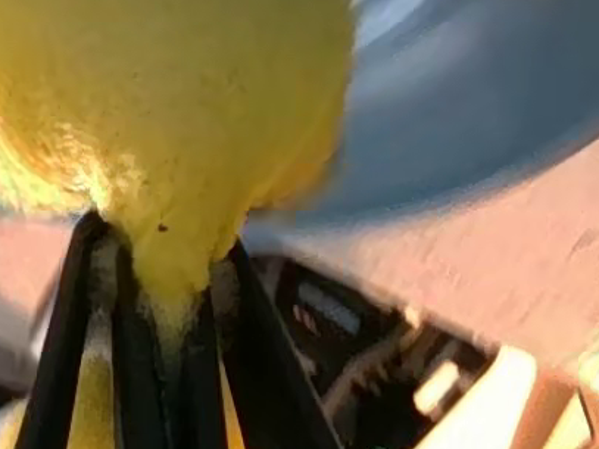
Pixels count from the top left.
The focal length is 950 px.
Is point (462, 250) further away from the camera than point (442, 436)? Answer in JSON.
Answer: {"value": false}
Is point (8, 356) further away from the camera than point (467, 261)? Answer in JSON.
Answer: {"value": true}
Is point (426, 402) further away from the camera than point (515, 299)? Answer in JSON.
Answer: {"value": true}
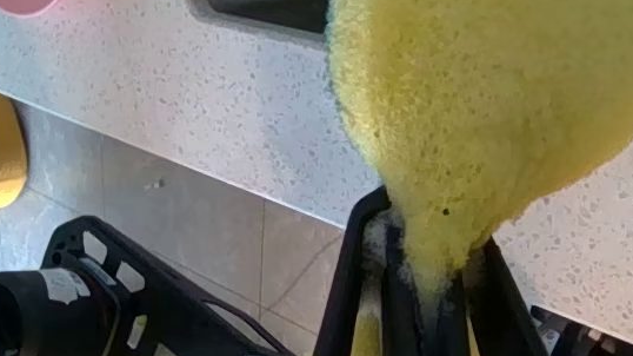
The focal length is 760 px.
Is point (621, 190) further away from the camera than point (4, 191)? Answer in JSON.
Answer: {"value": false}
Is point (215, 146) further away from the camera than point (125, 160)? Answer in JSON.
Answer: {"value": false}
